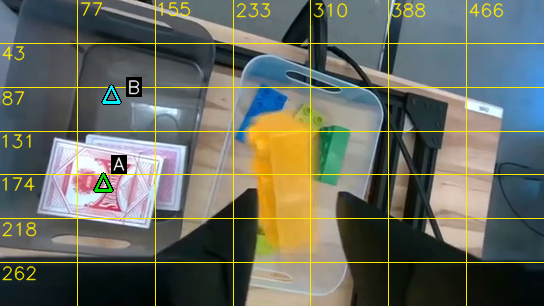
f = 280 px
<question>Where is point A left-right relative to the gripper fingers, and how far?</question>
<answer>0.160 meters left</answer>
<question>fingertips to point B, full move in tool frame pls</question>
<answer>0.175 meters left, 0.014 meters up, 0.187 meters forward</answer>
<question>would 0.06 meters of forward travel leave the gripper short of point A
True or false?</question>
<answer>True</answer>
